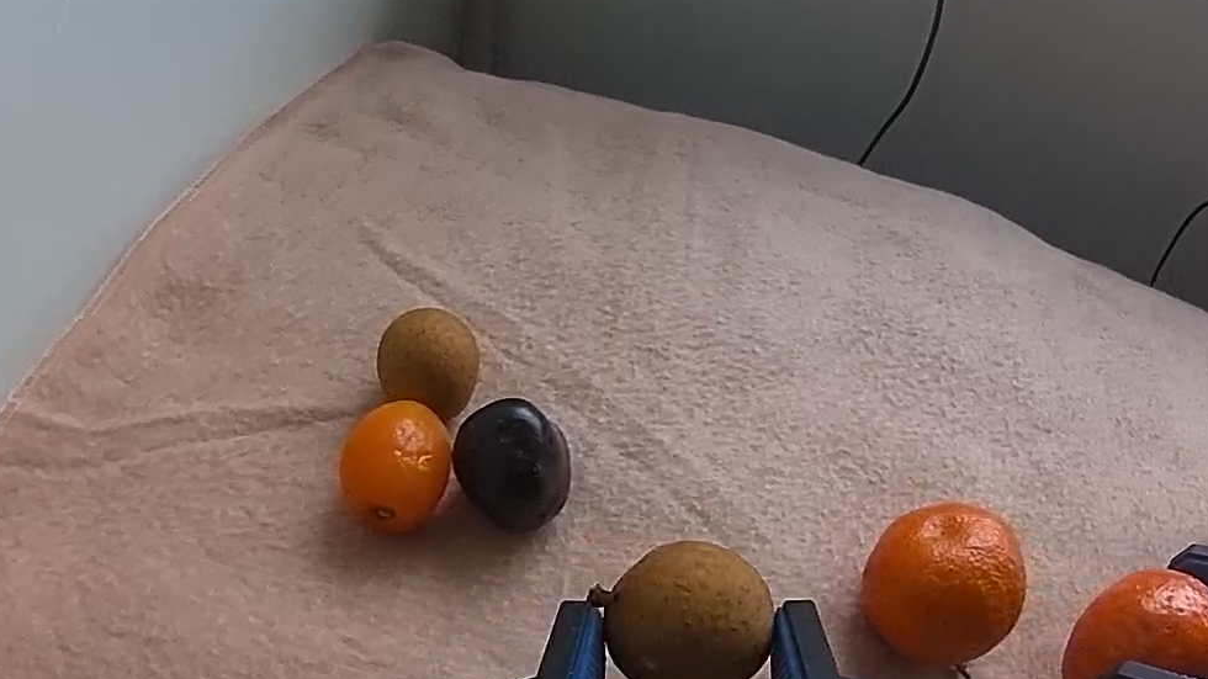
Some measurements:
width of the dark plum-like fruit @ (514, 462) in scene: 2.7 cm
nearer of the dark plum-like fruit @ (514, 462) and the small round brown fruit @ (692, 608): The small round brown fruit
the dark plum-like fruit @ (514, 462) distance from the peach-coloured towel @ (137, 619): 8.6 cm
